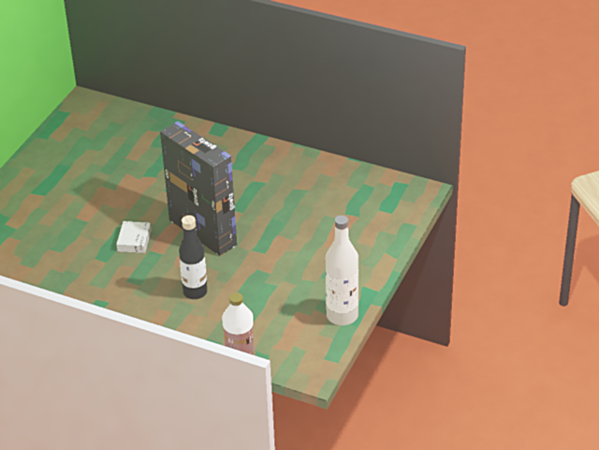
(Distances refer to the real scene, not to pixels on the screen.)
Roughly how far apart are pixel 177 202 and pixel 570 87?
196.0 centimetres

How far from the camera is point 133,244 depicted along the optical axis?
13.046ft

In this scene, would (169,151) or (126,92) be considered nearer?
(169,151)

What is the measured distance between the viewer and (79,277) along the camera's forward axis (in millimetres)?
3929

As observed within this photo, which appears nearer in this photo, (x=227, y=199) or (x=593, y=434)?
(x=227, y=199)

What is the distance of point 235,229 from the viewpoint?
13.003 feet

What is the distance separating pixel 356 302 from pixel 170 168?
1.918ft

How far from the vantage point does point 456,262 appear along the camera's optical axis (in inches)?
189.54

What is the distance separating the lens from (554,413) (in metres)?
4.35

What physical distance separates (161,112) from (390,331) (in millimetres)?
916

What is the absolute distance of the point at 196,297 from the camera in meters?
3.85

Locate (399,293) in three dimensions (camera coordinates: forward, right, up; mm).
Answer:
(4498, 282, -195)

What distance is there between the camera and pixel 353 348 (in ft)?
12.22

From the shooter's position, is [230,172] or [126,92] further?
[126,92]

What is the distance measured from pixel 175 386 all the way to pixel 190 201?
0.77 metres

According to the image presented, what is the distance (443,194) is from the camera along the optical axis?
412.9cm

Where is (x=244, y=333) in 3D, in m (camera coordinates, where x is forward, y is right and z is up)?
(3.600, -0.124, -0.245)

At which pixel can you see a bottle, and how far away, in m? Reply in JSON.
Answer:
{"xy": [238, 325], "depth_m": 3.582}
